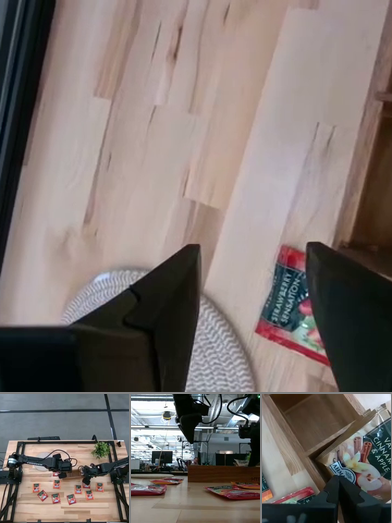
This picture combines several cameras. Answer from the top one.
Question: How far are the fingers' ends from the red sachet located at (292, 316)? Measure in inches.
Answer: 5.7

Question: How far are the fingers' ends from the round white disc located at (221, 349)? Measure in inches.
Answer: 6.8

